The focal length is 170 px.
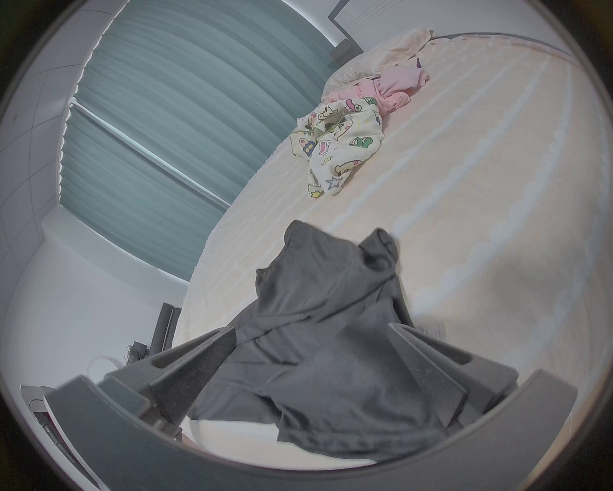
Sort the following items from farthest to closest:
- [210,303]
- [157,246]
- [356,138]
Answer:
1. [157,246]
2. [210,303]
3. [356,138]

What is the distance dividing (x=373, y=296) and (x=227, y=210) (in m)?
1.387

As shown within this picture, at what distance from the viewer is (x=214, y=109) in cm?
108.0

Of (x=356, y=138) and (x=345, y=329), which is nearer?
(x=345, y=329)

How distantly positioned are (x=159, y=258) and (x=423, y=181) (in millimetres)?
2763

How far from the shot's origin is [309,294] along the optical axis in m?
0.193

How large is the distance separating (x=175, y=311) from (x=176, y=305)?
0.339 feet

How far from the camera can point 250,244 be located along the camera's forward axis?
45.1 cm

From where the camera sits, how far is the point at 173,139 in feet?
3.669

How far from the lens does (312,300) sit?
181mm

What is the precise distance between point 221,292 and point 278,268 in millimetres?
298

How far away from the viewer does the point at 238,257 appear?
47.8 cm

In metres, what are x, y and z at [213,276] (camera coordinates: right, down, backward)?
(-0.377, 0.128, -0.611)

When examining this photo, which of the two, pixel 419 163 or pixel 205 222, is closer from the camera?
pixel 419 163

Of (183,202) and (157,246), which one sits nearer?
(183,202)

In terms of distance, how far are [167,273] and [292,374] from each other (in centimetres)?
280.7

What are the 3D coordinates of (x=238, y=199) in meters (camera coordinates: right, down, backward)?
(-0.510, -0.343, -1.162)

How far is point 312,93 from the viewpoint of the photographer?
3.923ft

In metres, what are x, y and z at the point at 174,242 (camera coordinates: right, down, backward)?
(-1.690, -0.037, -1.779)

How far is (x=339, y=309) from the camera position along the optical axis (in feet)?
0.501

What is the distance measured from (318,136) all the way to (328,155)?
12.7cm

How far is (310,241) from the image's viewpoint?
0.808 ft

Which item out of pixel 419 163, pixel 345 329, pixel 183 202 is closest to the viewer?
pixel 345 329
